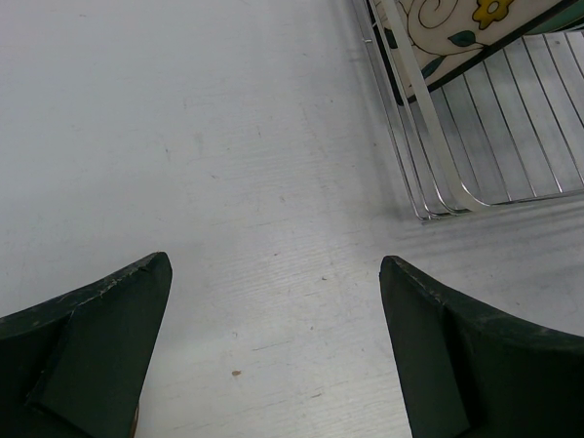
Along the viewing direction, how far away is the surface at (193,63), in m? 0.380 m
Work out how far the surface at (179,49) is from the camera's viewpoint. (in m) 0.383 m
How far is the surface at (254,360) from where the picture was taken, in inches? 12.1 in
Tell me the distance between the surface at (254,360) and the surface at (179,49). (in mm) 306 mm
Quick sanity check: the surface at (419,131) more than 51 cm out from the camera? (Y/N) N
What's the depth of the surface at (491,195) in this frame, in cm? 39.0 cm
